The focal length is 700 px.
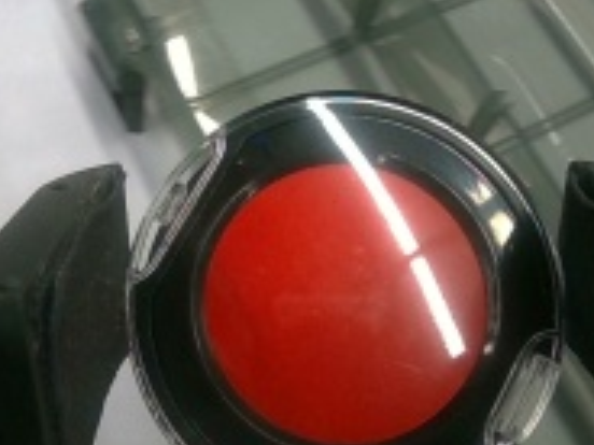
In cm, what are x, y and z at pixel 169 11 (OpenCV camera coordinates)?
(-3.7, -6.2, 20.5)

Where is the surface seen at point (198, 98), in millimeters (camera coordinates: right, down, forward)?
(-27, -35, 195)

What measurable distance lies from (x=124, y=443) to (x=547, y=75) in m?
0.157

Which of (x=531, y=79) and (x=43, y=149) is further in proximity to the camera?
(x=531, y=79)

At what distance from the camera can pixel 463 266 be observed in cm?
8.9

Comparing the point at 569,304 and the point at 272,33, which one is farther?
the point at 272,33

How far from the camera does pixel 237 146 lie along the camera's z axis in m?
0.091

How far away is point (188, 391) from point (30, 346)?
0.024 meters

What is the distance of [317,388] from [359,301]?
1.2 cm

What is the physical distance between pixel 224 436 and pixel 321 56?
0.141 metres

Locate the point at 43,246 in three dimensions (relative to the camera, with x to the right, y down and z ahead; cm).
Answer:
(-2.8, 0.3, 7.6)

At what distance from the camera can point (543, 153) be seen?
201mm

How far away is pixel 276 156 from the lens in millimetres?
91

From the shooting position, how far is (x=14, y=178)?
0.595ft

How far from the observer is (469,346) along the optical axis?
0.281 ft

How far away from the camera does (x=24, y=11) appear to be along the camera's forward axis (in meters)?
0.200

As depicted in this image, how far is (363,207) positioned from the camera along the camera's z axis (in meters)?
0.090

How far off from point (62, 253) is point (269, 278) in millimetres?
25

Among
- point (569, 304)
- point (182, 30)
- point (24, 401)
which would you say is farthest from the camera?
point (182, 30)

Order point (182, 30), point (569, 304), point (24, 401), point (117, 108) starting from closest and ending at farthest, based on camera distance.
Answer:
point (24, 401), point (569, 304), point (117, 108), point (182, 30)

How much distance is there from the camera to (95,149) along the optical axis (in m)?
0.187

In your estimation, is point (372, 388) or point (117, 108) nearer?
point (372, 388)

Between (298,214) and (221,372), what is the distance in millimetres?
22
